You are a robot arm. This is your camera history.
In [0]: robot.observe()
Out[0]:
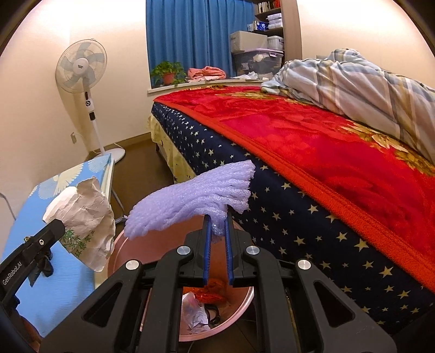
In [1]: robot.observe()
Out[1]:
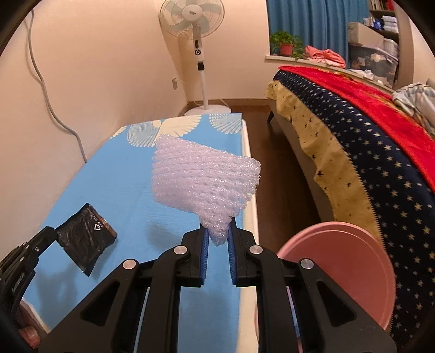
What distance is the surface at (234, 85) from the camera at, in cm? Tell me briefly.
135.7 cm, roughly.
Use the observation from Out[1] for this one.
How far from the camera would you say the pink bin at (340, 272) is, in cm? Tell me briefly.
Roughly 23.8 cm.
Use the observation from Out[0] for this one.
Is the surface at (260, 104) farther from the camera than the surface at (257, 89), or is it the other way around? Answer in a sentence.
It would be the surface at (257, 89).
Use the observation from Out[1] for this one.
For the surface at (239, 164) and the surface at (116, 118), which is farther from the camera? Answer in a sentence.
The more distant is the surface at (116, 118).
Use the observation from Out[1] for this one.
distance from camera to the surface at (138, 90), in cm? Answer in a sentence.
The surface at (138, 90) sits about 66.9 cm away.
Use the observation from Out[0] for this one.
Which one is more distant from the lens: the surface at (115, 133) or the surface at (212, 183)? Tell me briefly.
The surface at (115, 133).
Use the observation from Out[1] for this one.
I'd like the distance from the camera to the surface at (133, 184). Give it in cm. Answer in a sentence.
I'd estimate 32.1 cm.
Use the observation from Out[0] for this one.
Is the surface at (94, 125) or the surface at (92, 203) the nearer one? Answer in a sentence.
The surface at (92, 203) is the nearer one.
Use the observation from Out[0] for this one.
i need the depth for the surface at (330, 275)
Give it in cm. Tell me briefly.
Looks like 11.8 cm.
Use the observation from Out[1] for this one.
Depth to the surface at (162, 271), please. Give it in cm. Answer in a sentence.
The depth is 6.0 cm.
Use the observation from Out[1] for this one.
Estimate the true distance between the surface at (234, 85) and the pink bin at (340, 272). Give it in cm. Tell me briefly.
Just about 153.0 cm.
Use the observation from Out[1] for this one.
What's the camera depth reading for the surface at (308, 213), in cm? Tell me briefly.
Roughly 63.4 cm from the viewpoint.
